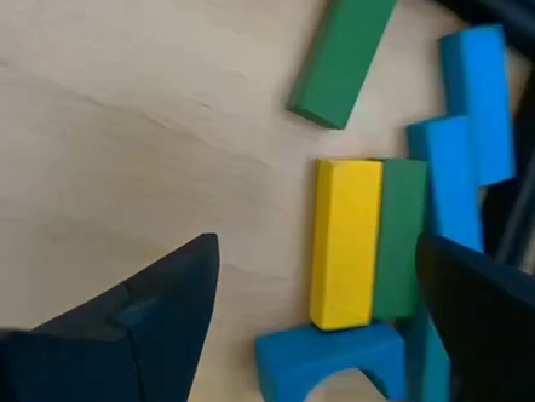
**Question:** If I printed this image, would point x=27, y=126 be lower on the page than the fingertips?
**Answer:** Nope.

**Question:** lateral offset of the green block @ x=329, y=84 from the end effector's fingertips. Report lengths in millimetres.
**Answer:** Around 11 millimetres right.

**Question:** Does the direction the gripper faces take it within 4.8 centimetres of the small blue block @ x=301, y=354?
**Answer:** nope

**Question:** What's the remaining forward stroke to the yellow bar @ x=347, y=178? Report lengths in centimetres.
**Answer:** Estimated 6.7 centimetres.

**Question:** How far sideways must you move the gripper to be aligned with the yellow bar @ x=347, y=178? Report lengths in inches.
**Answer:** Roughly 0.8 inches right.

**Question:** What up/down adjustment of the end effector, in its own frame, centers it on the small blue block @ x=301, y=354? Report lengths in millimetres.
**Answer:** Shift 73 millimetres down.

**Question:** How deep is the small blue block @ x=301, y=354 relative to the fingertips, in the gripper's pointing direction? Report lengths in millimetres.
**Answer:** About 40 millimetres along the axis.

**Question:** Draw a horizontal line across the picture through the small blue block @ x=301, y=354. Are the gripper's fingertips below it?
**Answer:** Nope.

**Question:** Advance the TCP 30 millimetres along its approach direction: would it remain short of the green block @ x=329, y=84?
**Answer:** yep

